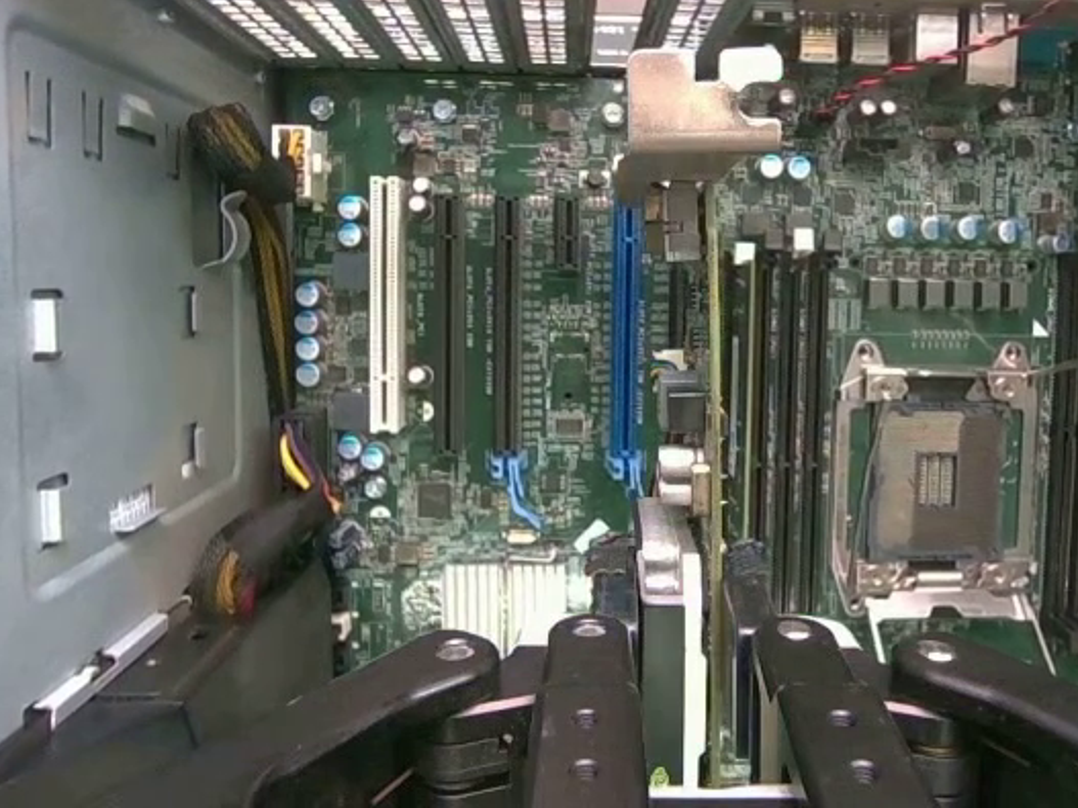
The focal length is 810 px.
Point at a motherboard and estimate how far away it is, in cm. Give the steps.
Location: (477, 275)
Edge pixels: (296, 370), (1059, 345)
Size in the image = √((1059 - 296)² + (370 - 345)²) = 763 px
Real size ≈ 27.4 cm
Depth = focal length · real size / size in the image = 810 · 27.4 / 763 = 29.1 cm
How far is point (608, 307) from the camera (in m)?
0.285
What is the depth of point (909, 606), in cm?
28.7
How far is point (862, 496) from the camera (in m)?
0.267
